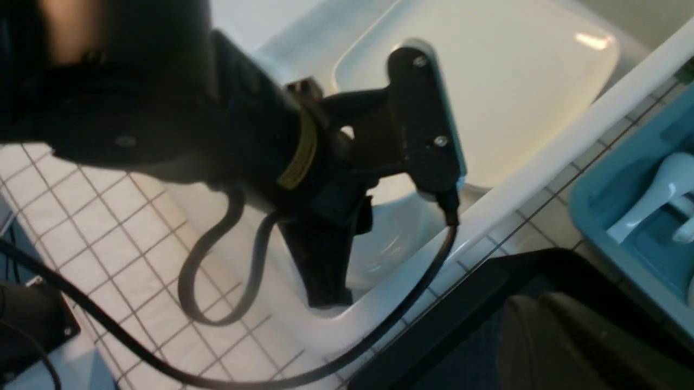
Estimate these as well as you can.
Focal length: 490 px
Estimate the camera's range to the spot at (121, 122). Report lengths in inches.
6.1 inches
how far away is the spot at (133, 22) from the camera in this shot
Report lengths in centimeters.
14.5 centimeters
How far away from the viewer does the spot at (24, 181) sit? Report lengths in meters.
0.571 meters
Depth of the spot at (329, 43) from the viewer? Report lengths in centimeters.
59.5 centimeters
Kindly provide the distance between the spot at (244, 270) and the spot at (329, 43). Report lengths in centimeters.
34.3 centimeters
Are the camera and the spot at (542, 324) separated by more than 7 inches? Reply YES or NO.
NO
